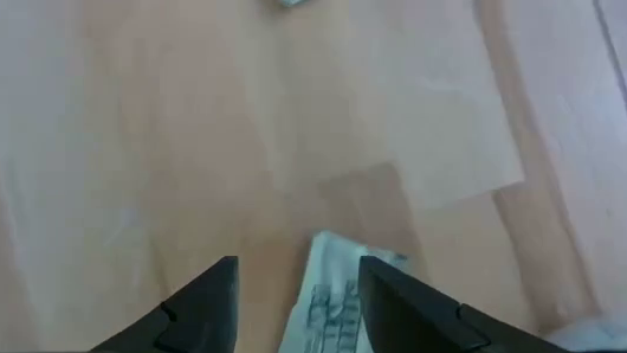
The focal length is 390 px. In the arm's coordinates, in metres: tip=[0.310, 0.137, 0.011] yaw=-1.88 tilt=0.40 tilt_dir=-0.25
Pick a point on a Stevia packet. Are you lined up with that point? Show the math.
Stevia packet: at (327, 326)
Spot straight below the gripper: (304, 269)
Error right in the image ≈ 0.007 m
Error up in the image ≈ -0.019 m
Image right, in the arm's axes = (cos(yaw), sin(yaw)) = (cos(-1.88), sin(-1.88)) = (-0.304, -0.953)
Image up, in the arm's axes = (-sin(yaw), cos(yaw)) = (0.953, -0.304)
Move = error right × image right + error up × image up = 0.007 × (-0.304, -0.953) + (-0.019) × (0.953, -0.304) = (-0.020, -0.001) m
New position = tip + move = (0.310, 0.137) + (-0.020, -0.001) = (0.290, 0.136) m
Distance to move = √((-0.020)² + (-0.001)²) = 0.02002 m
Lined up (within 0.02 m)? 0.02002 ≥ 0.02, so no
